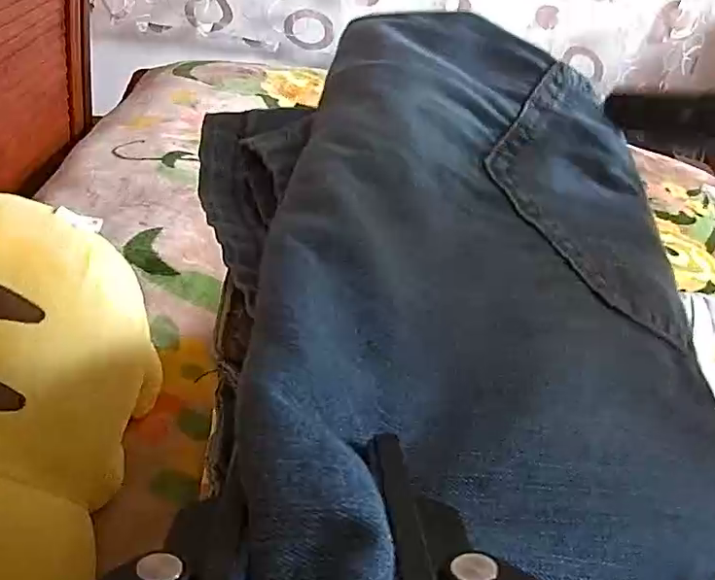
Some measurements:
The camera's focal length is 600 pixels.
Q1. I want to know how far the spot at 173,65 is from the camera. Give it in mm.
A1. 1120 millimeters or so.

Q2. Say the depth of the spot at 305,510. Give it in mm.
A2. About 90 millimeters.

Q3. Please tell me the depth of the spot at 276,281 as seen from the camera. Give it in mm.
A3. About 136 millimeters.

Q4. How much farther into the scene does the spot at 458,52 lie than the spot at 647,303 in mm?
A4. Just about 53 millimeters.

